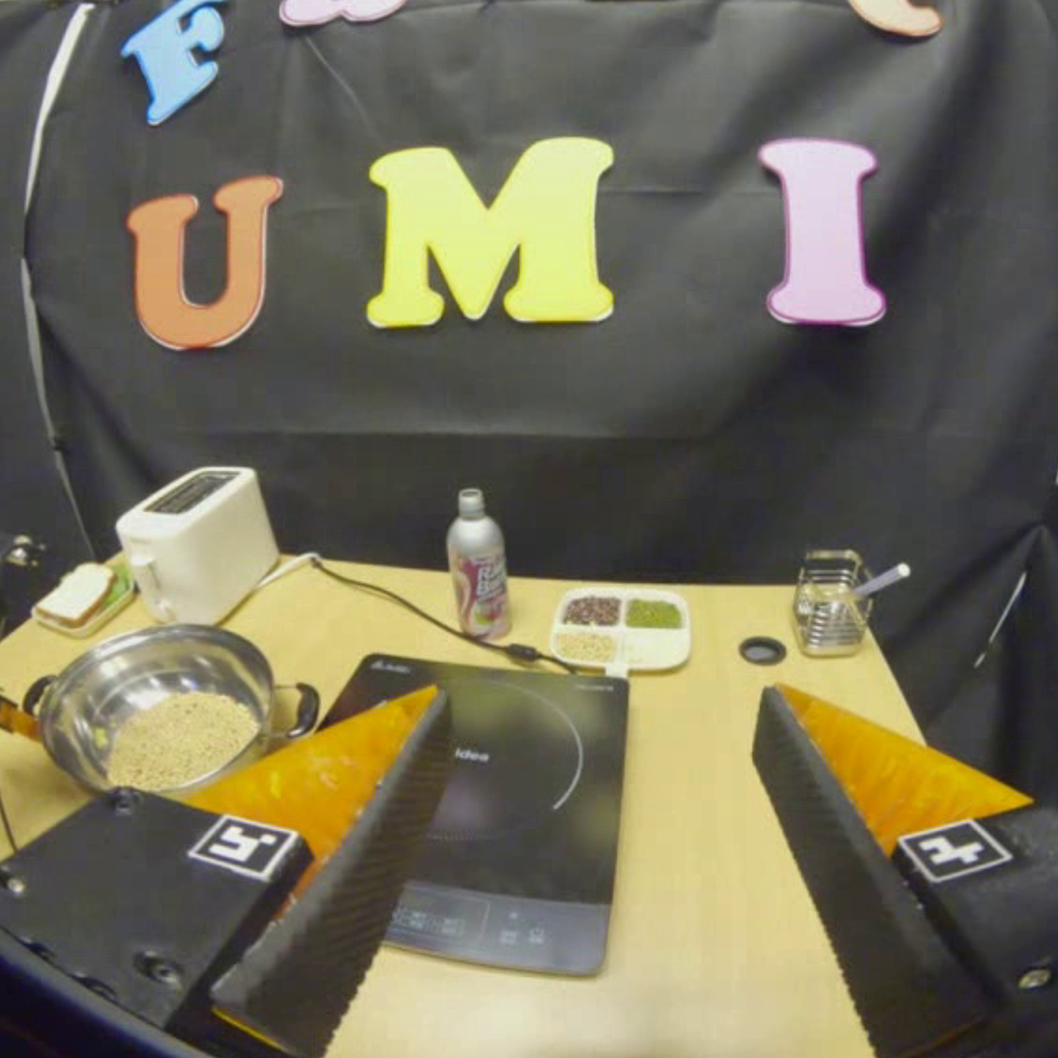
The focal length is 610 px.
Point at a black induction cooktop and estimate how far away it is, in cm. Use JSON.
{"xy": [509, 891], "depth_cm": 29.4}
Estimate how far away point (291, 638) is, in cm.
63.9
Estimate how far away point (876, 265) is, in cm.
68.2
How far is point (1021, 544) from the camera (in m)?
0.77
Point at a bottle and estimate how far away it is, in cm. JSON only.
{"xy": [475, 541], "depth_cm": 62.1}
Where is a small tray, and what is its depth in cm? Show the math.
Location: (608, 644)
Edge pixels: (552, 631), (689, 631)
Apparent size = 689 − 552 = 137 px
Physical size ≈ 15.5 cm
Depth = focal length × physical size / apparent size = 610 × 15.5 / 137 = 69.0 cm
